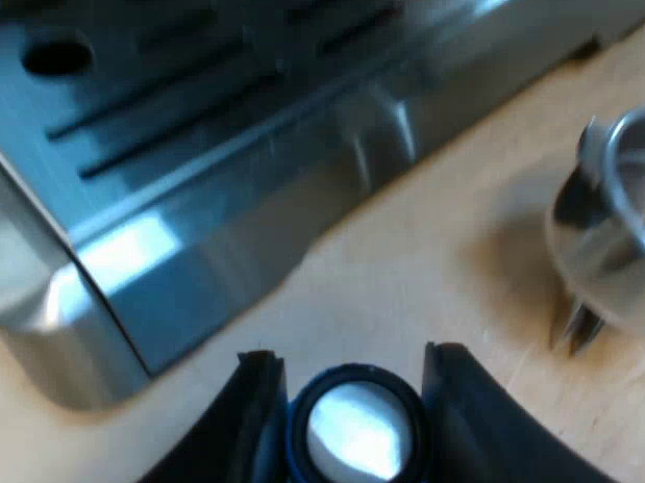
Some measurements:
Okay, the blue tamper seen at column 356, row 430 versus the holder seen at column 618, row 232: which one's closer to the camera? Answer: The blue tamper
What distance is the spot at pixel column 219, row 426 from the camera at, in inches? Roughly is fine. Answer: 3 in
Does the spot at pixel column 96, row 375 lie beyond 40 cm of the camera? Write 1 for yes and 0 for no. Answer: 0
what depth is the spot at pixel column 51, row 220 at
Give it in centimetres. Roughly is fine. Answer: 15 cm
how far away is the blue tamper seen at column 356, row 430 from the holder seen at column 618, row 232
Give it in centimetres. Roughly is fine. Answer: 10 cm
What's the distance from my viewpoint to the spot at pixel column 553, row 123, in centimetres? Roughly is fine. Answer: 27 cm
